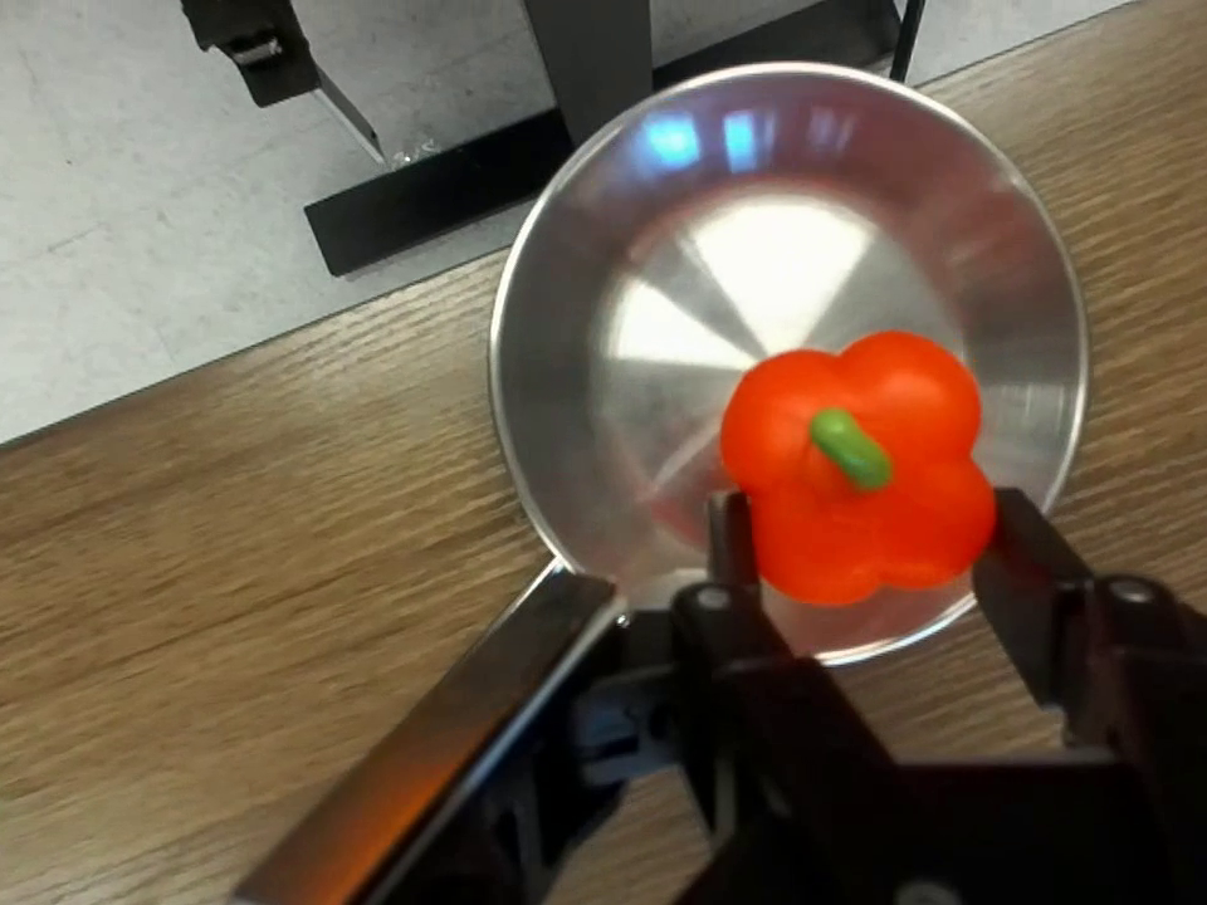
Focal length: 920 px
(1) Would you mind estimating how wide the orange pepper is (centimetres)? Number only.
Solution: 3.9
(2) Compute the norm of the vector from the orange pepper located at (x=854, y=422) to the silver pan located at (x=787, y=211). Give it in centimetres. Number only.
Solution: 9.9
